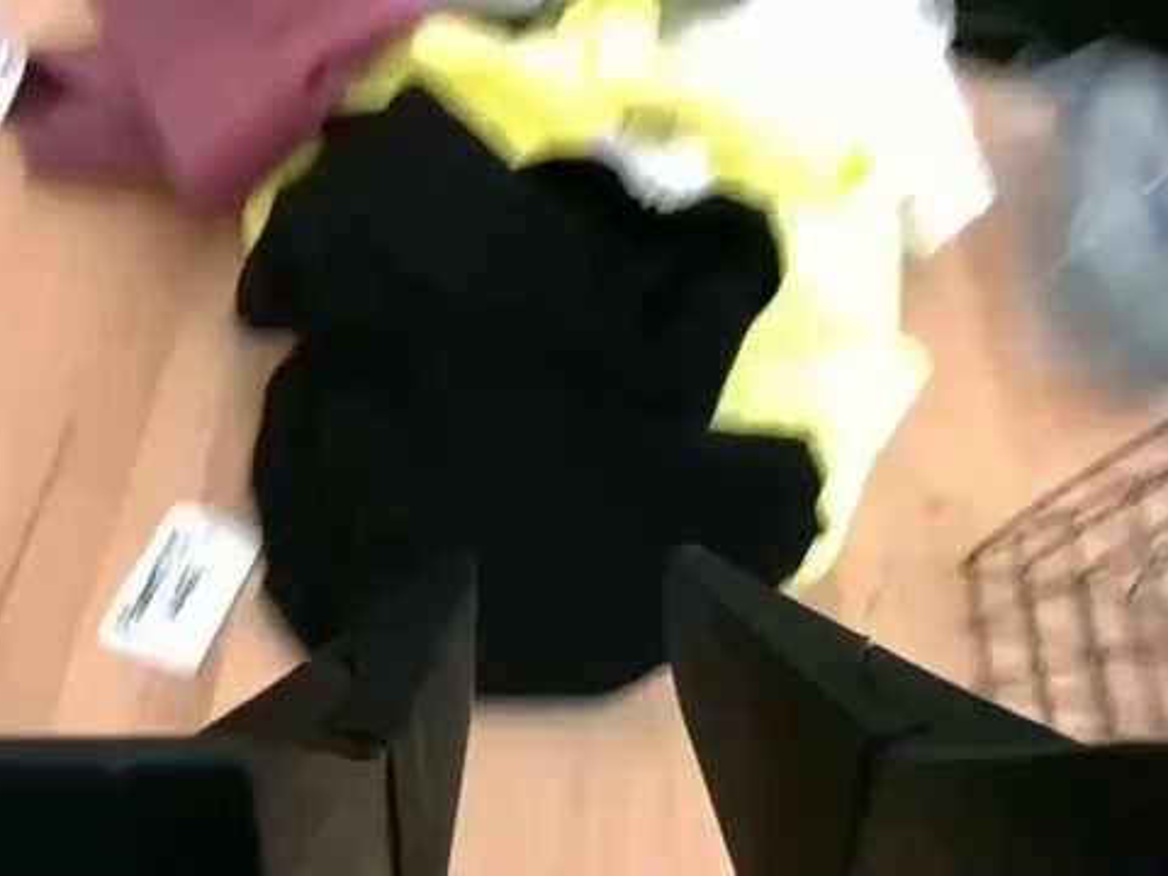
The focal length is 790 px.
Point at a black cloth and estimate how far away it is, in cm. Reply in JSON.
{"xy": [517, 312], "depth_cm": 22.5}
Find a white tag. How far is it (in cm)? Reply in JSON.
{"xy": [181, 587], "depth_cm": 26.6}
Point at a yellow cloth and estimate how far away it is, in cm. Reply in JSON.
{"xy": [553, 88], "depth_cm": 27.8}
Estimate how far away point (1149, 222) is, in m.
0.37
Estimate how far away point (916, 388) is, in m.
0.36
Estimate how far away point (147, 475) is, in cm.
27.9
